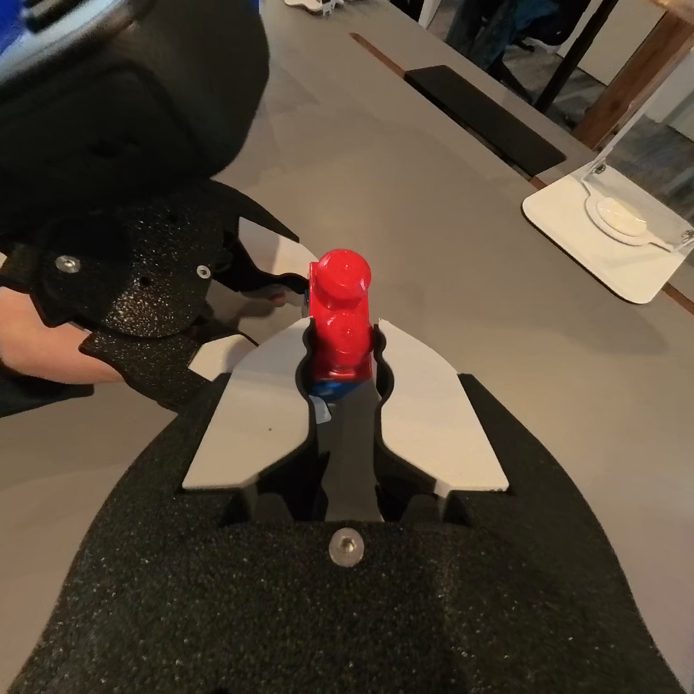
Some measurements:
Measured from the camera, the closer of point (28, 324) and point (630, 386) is point (28, 324).
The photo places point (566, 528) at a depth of 5.5 cm.
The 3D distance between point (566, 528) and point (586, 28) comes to 214.9 cm.
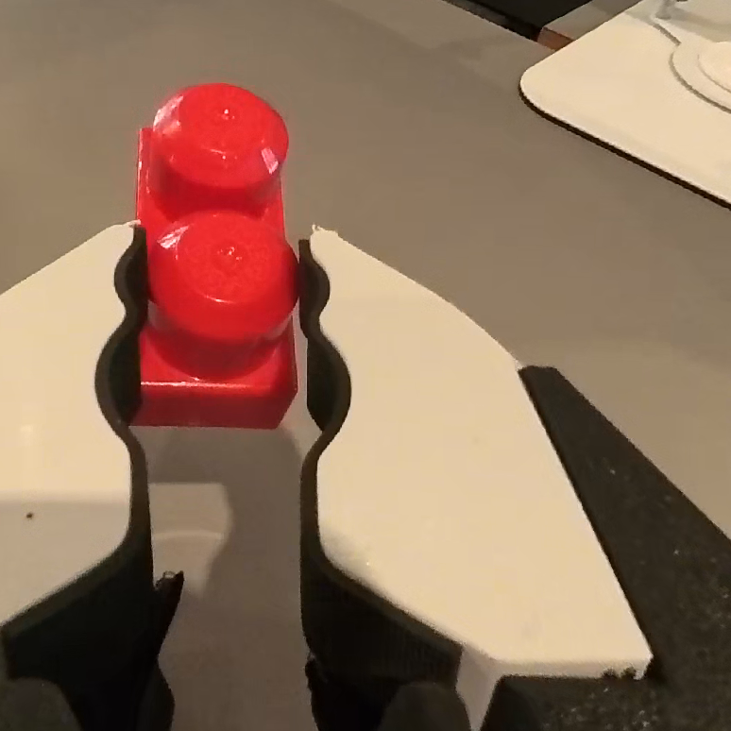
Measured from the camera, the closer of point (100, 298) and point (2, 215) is point (100, 298).
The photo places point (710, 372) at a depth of 28.4 cm.
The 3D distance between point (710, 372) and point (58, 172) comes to 24.9 cm.
